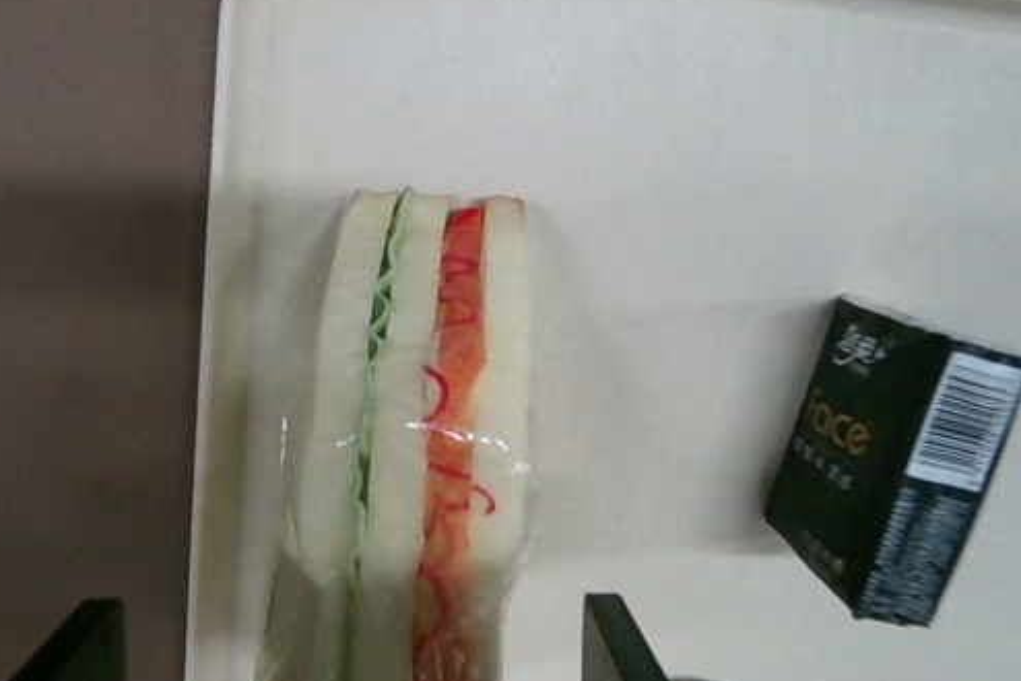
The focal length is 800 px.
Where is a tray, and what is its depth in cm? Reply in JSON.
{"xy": [689, 98], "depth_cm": 22.6}
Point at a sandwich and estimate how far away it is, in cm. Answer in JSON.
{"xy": [417, 492], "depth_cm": 15.7}
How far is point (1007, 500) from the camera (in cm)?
25.6
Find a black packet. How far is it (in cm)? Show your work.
Position in the image: (900, 459)
Edge pixels: (840, 599), (935, 332)
Apparent span = √((935 − 840)² + (599 − 332)²) = 283 px
Actual span ≈ 7.1 cm
Depth = focal length × actual span ÷ apparent span = 800 × 7.1 ÷ 283 = 20.1 cm
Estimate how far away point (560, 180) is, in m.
0.228
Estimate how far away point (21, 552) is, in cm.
23.8
